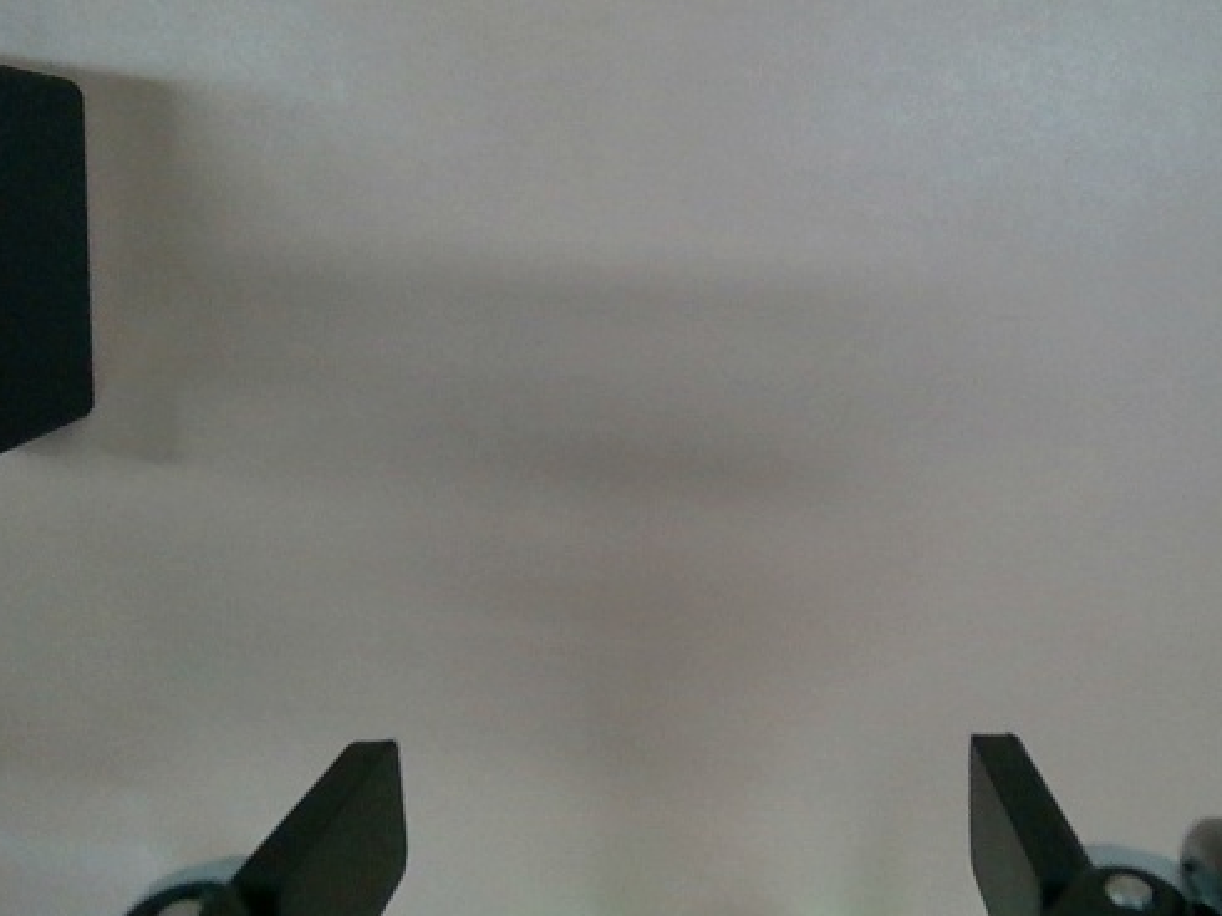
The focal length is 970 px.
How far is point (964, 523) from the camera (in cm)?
59.4
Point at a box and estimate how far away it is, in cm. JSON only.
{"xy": [13, 262], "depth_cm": 56.0}
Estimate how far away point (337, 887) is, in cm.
12.5
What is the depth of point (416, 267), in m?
0.602
